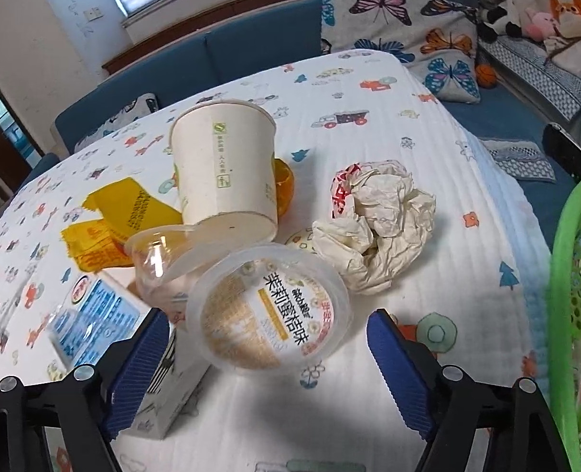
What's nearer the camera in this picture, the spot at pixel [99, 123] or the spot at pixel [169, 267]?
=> It looks like the spot at pixel [169, 267] is nearer.
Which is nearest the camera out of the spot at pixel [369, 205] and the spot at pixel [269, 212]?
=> Closer: the spot at pixel [369, 205]
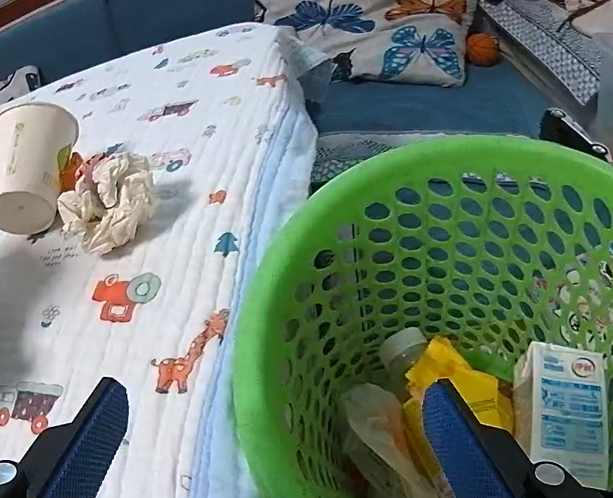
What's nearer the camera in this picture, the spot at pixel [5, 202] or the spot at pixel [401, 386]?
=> It looks like the spot at pixel [5, 202] is nearer.
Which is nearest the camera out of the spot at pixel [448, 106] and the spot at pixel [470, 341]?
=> Closer: the spot at pixel [470, 341]
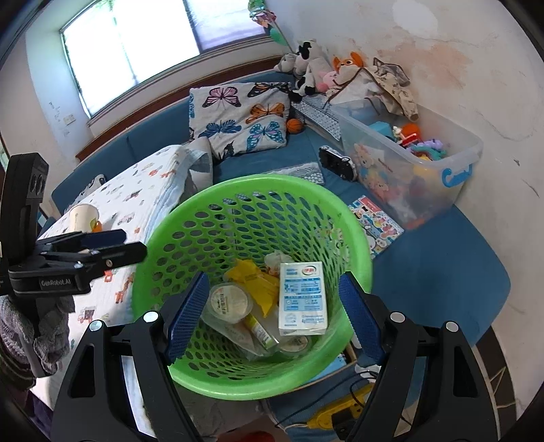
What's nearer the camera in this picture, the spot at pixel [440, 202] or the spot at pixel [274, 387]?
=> It looks like the spot at pixel [274, 387] is nearer.
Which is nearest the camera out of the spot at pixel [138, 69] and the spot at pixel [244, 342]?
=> Closer: the spot at pixel [244, 342]
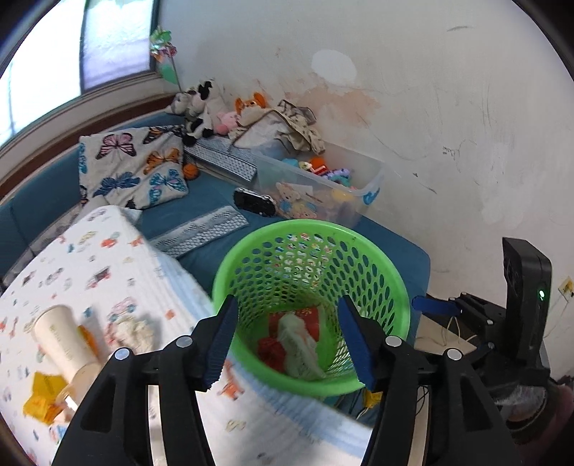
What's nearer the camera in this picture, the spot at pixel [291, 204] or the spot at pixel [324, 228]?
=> It looks like the spot at pixel [324, 228] is nearer.
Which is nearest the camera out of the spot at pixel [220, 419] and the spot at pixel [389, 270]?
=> Closer: the spot at pixel [220, 419]
